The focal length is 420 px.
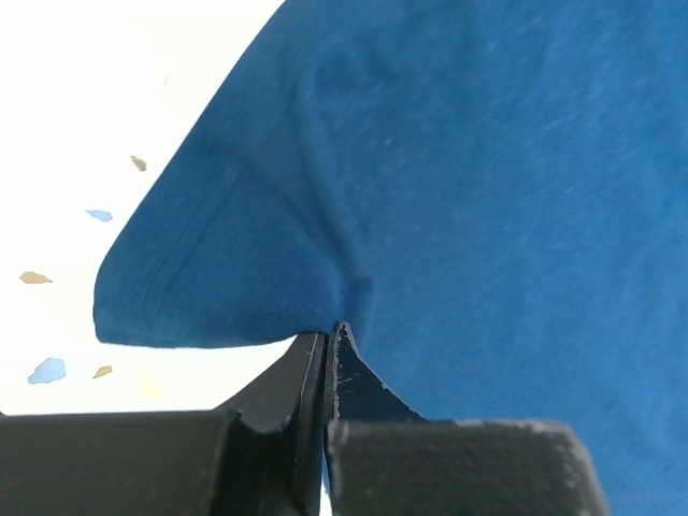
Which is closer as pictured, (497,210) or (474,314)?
(497,210)

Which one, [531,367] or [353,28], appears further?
[531,367]

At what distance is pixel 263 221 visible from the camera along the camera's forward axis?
0.182 metres

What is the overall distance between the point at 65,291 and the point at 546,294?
238 mm

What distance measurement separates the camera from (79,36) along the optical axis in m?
0.143

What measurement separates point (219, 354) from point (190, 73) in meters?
0.127

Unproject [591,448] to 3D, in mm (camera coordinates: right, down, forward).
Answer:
(173, 135, 298)

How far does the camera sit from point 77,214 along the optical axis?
0.549ft

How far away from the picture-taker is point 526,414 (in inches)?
10.57

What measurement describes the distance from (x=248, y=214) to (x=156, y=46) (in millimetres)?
70

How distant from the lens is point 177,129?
16.2 cm

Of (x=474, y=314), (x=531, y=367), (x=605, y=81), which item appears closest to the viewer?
(x=605, y=81)

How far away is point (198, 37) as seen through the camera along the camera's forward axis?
15.0 centimetres

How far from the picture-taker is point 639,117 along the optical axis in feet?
0.647

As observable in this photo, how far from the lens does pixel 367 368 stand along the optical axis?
0.099m

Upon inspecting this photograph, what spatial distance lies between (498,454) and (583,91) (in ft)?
0.663

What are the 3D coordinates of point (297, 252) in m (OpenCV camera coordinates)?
(-0.024, -0.004, 0.186)
